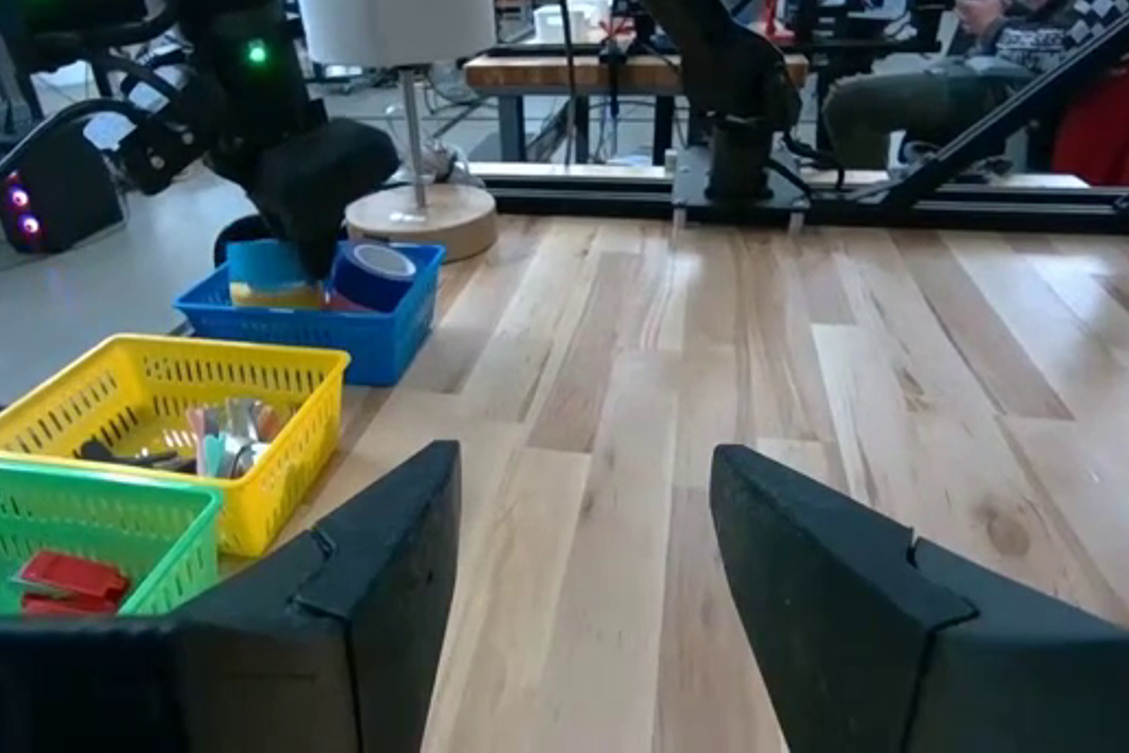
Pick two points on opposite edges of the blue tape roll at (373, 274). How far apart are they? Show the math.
True size: about 4.8 cm
Edge pixels: (337, 258), (406, 292)
Size in pixels = sqrt((406 - 337)^2 + (292 - 258)^2) = 77 px
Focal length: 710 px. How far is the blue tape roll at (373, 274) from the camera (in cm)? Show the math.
Distance from the camera = focal length * true size / size in pixels = 710 * 4.8 / 77 = 44.3 cm
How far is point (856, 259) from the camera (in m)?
0.599
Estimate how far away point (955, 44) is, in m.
2.085
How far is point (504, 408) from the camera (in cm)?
43.6
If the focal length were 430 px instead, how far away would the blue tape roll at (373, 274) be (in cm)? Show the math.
Distance from the camera = focal length * true size / size in pixels = 430 * 4.8 / 77 = 26.8 cm
